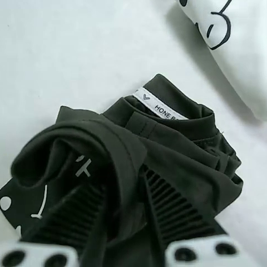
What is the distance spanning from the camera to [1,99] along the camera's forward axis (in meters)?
0.23

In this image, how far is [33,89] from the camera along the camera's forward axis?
0.22 metres

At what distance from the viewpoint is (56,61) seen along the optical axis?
0.22 m

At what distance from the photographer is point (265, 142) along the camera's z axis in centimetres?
20.2

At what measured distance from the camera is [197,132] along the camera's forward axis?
18.6cm

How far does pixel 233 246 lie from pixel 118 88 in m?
0.16

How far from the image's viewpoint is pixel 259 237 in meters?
0.20

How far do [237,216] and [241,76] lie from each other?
0.11 metres

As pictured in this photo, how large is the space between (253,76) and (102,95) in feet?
0.40

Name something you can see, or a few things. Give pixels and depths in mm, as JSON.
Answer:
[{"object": "white shirt", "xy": [257, 50], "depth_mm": 180}, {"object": "dark shirt", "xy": [185, 151], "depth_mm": 178}]

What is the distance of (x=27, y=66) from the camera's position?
0.23m

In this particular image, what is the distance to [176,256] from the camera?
0.241 feet

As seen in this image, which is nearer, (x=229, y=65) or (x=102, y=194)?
(x=102, y=194)

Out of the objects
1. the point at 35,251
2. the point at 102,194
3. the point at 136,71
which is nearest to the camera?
the point at 35,251

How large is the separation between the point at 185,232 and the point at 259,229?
0.484 ft

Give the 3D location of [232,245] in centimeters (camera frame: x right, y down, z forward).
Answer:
(3.0, 3.4, 7.6)

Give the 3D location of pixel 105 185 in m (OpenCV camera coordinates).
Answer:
(-0.012, 0.022, 0.109)

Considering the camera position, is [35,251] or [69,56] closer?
[35,251]
